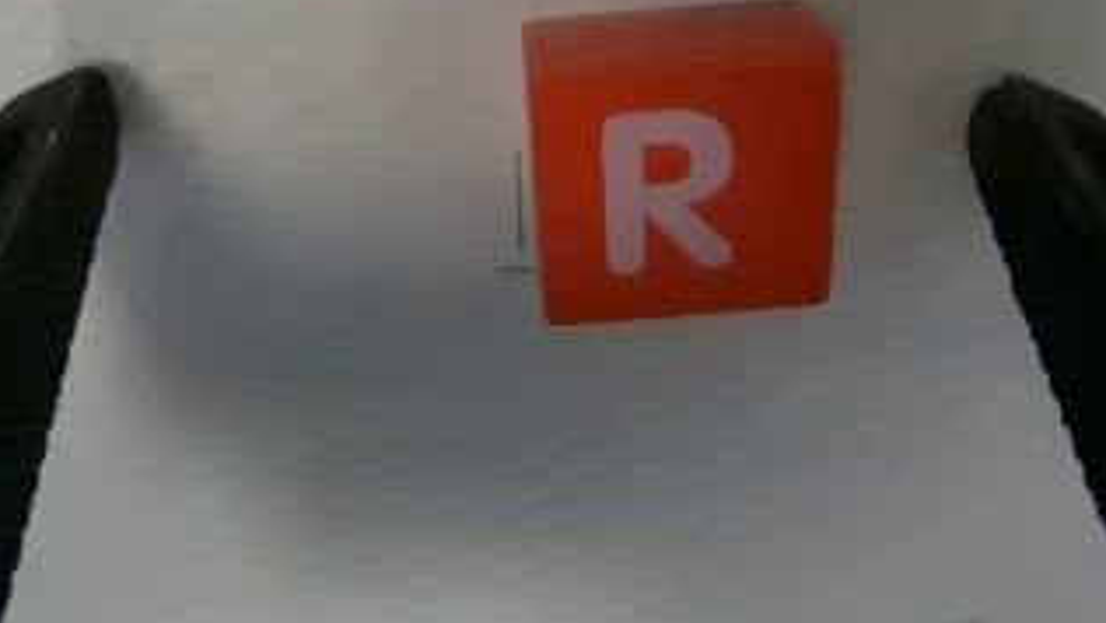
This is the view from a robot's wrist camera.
> Find the depth of the block at (687, 92).
10.6 cm
> I'm curious how wide the block at (687, 92) is.
2.9 cm
